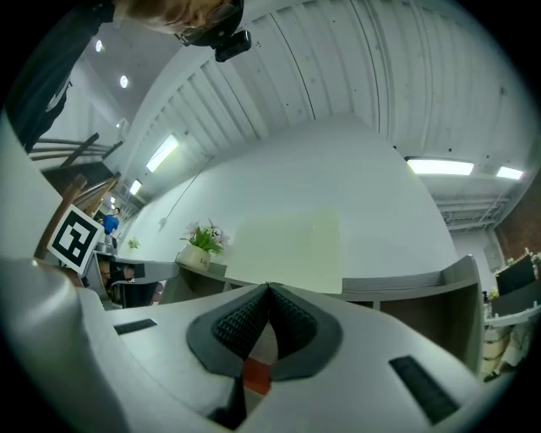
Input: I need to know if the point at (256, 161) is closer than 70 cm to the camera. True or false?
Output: False
